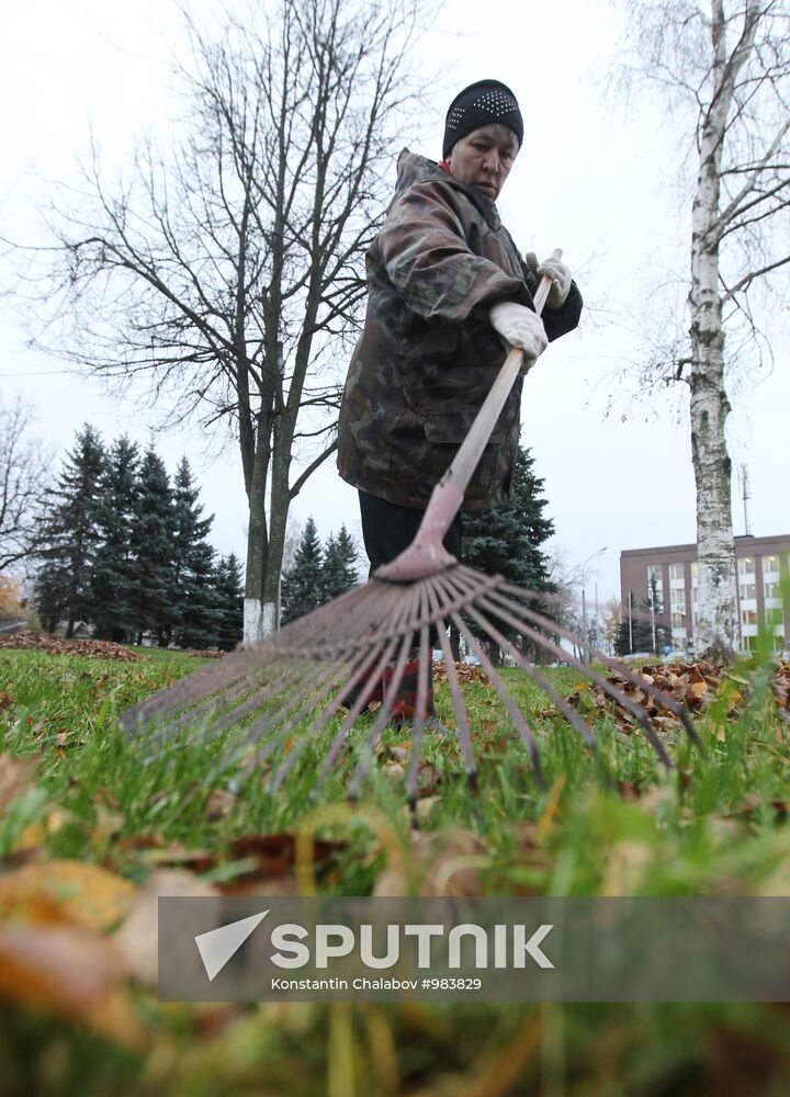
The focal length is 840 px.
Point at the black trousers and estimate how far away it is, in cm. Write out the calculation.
Position in the image: (396, 529)
Edge pixels: (362, 524), (460, 540)
Span in pixels = √((460 - 362)² + (540 - 524)²) = 99 px
True span ≈ 26.3 cm
Depth = focal length × true span / span in pixels = 840 × 26.3 / 99 = 223.2 cm
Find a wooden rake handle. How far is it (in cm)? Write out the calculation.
Position in the image: (461, 472)
Edge pixels: (408, 580), (560, 251)
Span in pixels = √((560 - 408)² + (580 - 251)²) = 362 px
True span ≈ 62.3 cm
Depth = focal length × true span / span in pixels = 840 × 62.3 / 362 = 144.6 cm
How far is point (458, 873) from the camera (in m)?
0.76
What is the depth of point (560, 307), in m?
2.34
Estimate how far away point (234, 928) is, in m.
0.71
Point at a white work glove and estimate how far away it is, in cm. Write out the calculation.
Position in the image: (519, 329)
Edge pixels: (498, 303), (540, 353)
Span in pixels = √((540 - 498)² + (353 - 303)²) = 65 px
True span ≈ 12.9 cm
Depth = focal length × true span / span in pixels = 840 × 12.9 / 65 = 166.7 cm
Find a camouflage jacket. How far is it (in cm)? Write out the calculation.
Position in the image: (433, 343)
Edge pixels: (414, 505), (453, 179)
Span in pixels = √((453 - 414)² + (505 - 179)²) = 328 px
True span ≈ 79.7 cm
Depth = focal length × true span / span in pixels = 840 × 79.7 / 328 = 204.1 cm
